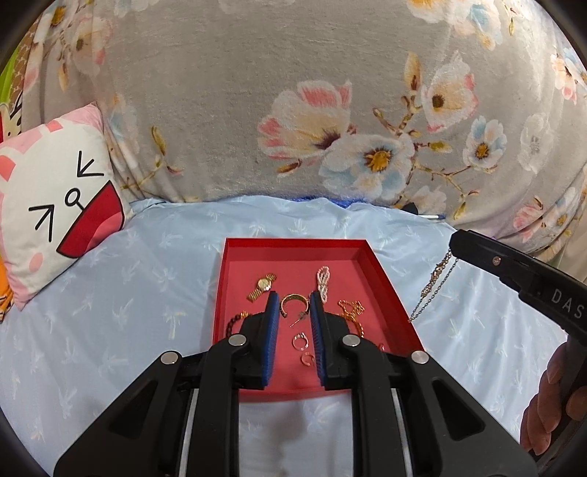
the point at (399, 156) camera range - 17.6 inches
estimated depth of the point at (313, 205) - 19.6 inches
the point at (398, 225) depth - 18.9 inches
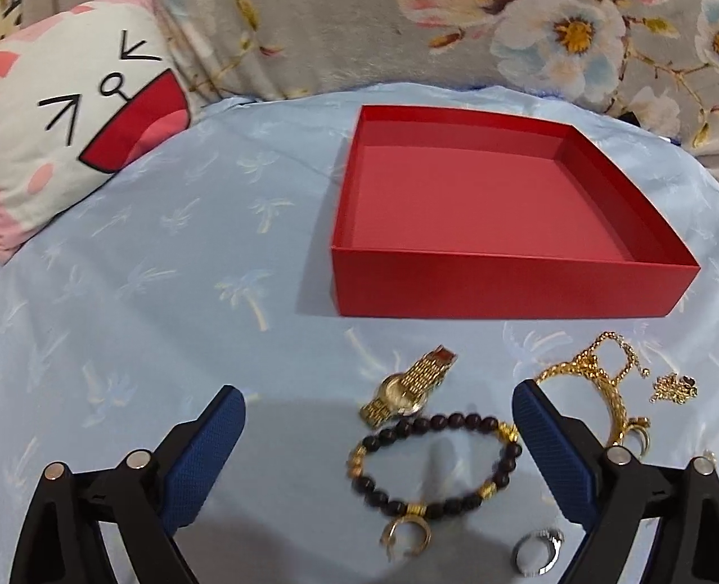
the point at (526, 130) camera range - 12.5 inches
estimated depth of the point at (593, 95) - 15.8 inches
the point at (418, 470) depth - 5.2 inches
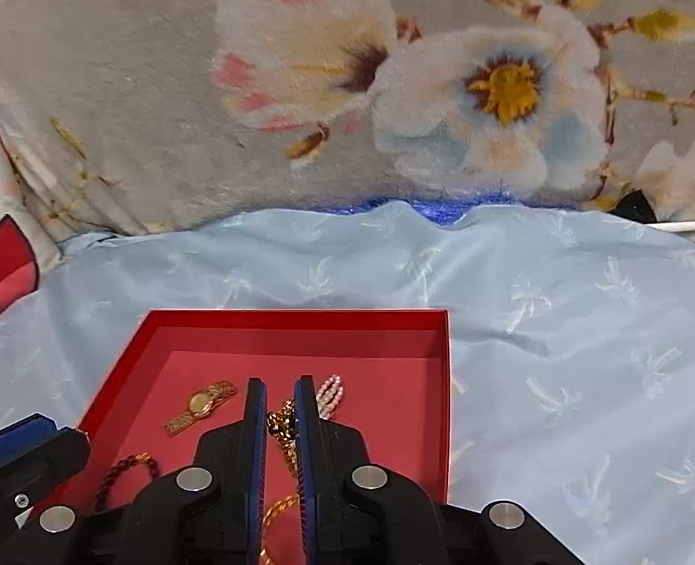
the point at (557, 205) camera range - 16.5 inches
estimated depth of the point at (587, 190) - 15.7 inches
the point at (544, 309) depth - 12.6 inches
